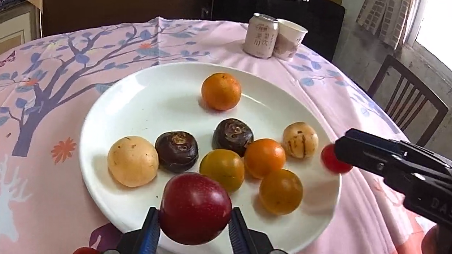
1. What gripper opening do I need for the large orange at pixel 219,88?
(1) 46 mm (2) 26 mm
1
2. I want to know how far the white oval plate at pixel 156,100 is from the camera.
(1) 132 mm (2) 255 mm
2
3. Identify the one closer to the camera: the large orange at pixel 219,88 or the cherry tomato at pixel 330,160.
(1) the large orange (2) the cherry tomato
2
